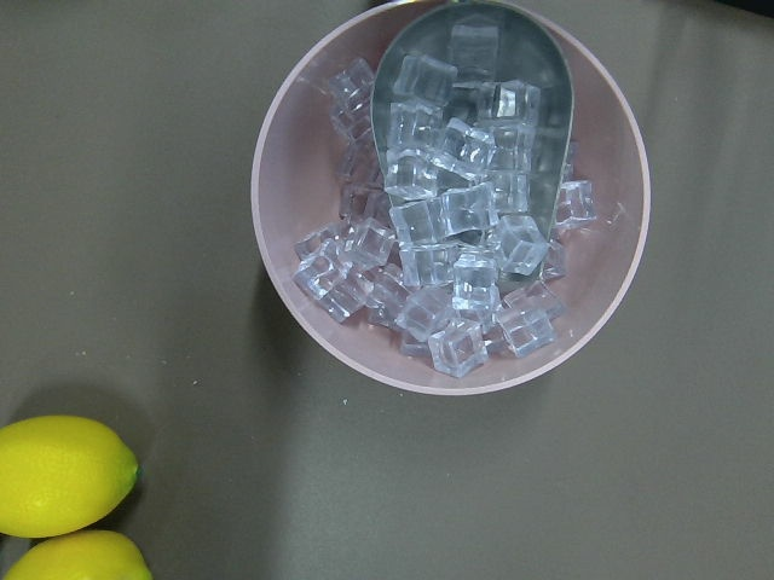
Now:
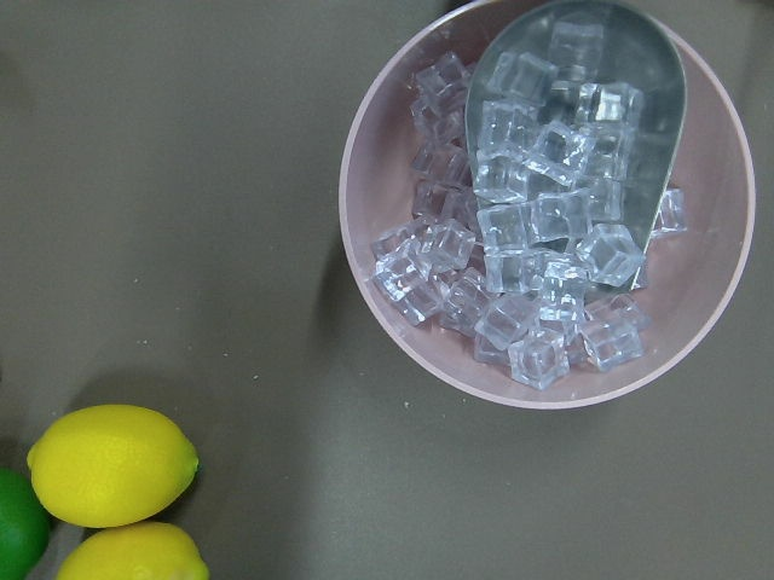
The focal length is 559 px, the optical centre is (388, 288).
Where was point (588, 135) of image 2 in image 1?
[491, 132]
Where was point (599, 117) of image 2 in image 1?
[499, 114]
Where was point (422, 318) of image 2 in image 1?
[347, 315]
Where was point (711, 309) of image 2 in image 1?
[616, 292]
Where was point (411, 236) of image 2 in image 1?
[335, 236]
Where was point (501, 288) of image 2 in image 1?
[418, 281]
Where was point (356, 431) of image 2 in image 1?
[296, 431]
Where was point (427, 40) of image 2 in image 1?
[334, 45]
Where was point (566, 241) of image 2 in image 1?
[478, 233]
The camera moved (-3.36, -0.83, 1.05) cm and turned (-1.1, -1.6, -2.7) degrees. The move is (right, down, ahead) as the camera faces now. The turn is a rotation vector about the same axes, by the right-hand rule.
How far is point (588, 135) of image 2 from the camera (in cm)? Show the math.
In image 1: (491, 132)
Lens distortion: small
Without the rotation = (491, 132) rotated by (1.1, 1.6, 2.7) degrees = (515, 125)
Disparity in x = 515 - 588 = -73 px
Pixels from centre = 515 - 388 = 127 px
Depth = (focal length * move right - pixels from centre * move ahead) / disparity = (559 * (-3.36) - 127 * 1.05) / (-73) = (-1878.24 - 133.35) / (-73) = -2011.59 / (-73) = 27.6 cm
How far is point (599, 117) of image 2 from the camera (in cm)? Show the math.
In image 1: (499, 114)
Lens distortion: small
Without the rotation = (499, 114) rotated by (1.1, 1.6, 2.7) degrees = (525, 107)
Disparity in x = 525 - 599 = -74 px
Pixels from centre = 525 - 388 = 137 px
Depth = (focal length * move right - pixels from centre * move ahead) / disparity = (559 * (-3.36) - 137 * 1.05) / (-74) = (-1878.24 - 143.85) / (-74) = -2022.09 / (-74) = 27.3 cm
